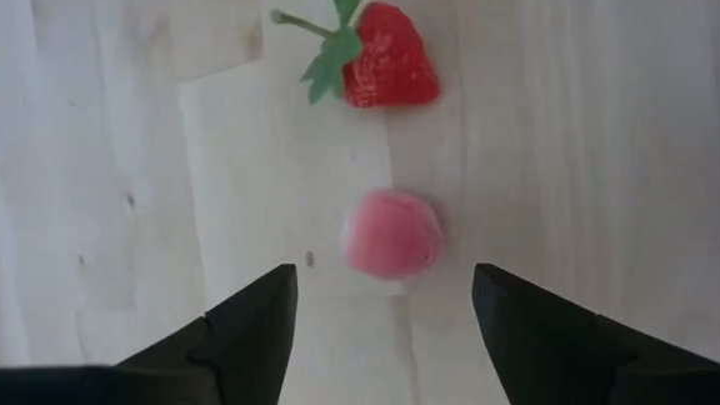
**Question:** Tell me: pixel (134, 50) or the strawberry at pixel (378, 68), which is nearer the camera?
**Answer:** The strawberry at pixel (378, 68), I think.

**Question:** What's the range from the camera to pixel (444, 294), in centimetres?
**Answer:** 14.3 cm or so.

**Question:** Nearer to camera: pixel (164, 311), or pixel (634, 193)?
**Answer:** Pixel (634, 193) is in front.

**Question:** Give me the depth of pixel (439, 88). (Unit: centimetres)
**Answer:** It's 13.9 cm away.

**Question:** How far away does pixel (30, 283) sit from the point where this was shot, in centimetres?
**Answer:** It's roughly 23.0 cm from the lens.

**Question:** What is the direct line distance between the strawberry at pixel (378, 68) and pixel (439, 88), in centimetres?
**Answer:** Roughly 2.8 cm.

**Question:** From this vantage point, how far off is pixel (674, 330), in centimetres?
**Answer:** I'd say 12.0 cm.

